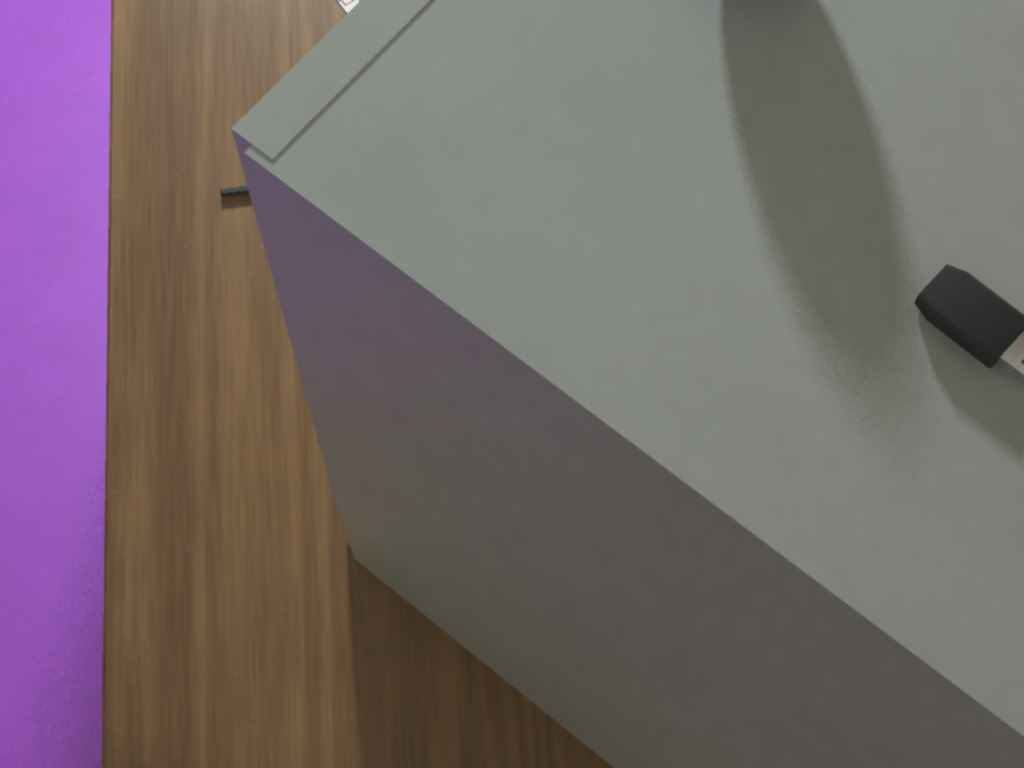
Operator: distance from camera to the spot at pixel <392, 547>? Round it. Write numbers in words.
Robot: eighty-six centimetres
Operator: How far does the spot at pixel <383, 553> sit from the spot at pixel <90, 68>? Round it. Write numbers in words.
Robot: one hundred twenty-seven centimetres
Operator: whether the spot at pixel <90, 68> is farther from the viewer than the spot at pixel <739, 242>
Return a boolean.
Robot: true
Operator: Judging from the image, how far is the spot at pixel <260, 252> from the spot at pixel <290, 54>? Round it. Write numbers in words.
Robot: twelve centimetres
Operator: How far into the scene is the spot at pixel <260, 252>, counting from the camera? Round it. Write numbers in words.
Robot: one hundred one centimetres
